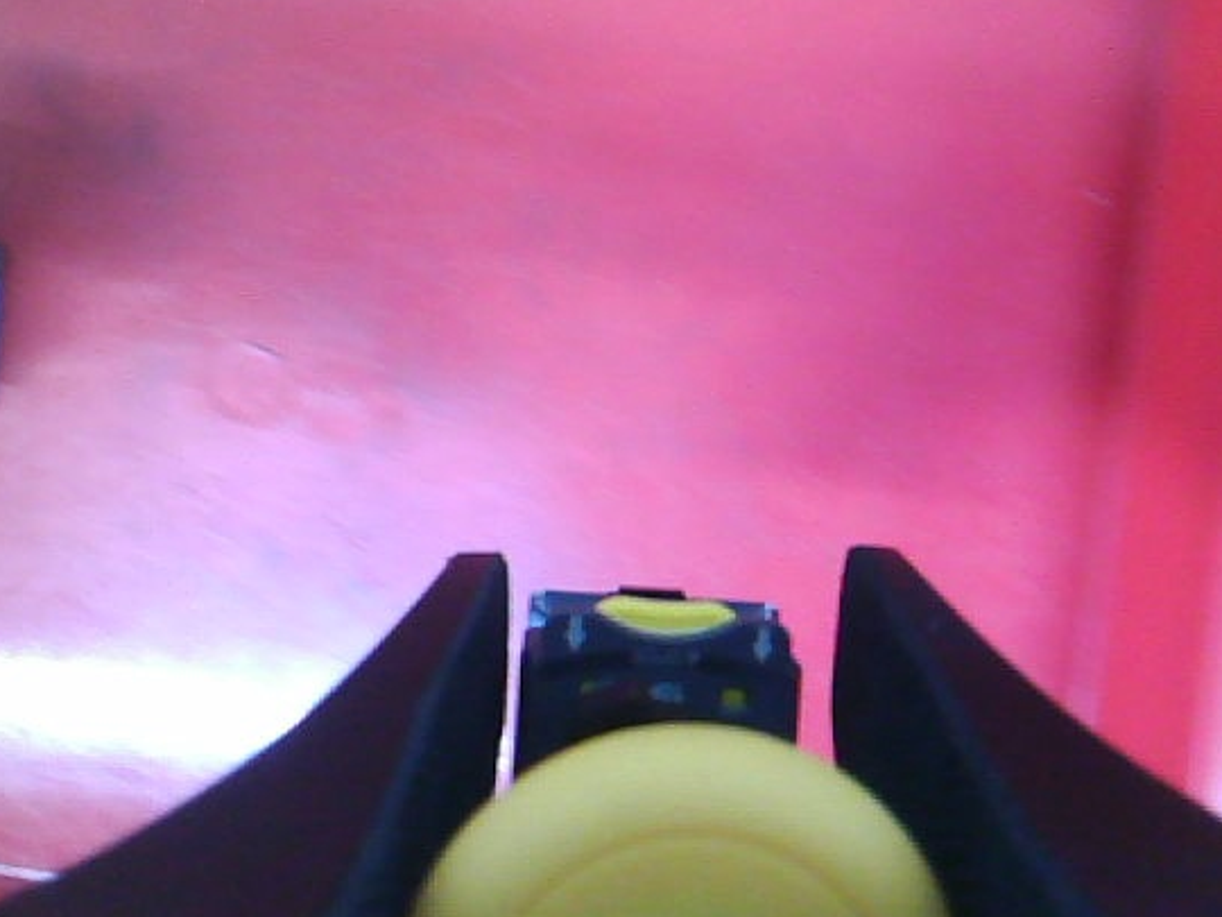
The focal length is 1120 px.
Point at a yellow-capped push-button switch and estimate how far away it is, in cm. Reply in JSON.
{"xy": [637, 612], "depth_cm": 10.3}
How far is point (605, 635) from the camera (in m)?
0.096
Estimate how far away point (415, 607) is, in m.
0.104
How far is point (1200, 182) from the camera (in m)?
0.216
